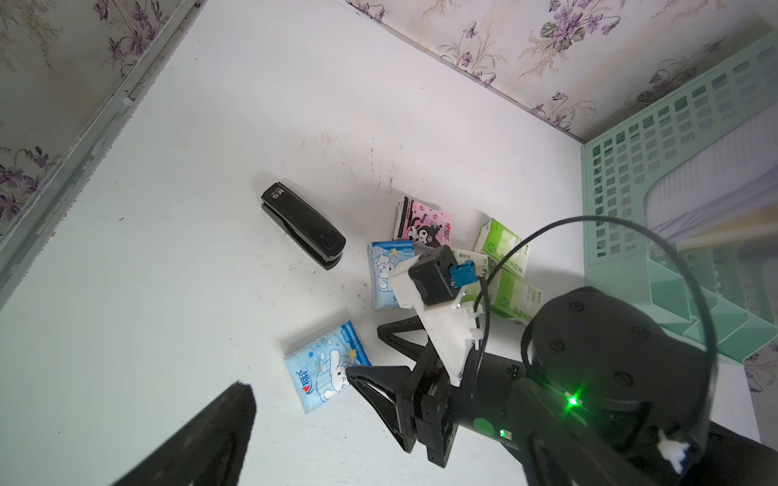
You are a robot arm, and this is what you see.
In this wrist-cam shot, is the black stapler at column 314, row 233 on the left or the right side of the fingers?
left
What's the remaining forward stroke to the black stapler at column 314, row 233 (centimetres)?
19.7
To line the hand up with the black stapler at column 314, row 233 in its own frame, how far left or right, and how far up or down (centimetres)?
left by 7.3, then down by 3.7
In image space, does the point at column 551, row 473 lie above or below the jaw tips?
below
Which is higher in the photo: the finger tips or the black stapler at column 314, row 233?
the black stapler at column 314, row 233
